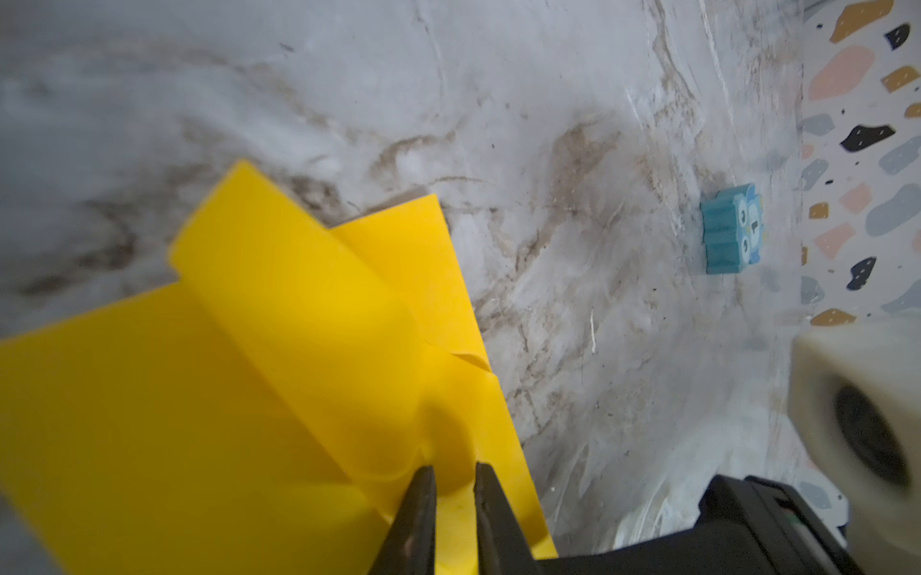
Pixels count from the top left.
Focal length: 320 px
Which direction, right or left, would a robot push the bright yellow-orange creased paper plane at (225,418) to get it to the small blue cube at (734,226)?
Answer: Right.
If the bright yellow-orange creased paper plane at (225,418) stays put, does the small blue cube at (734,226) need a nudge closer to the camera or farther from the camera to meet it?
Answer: Closer.
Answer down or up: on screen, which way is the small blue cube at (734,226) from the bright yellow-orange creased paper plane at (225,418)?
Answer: Up.
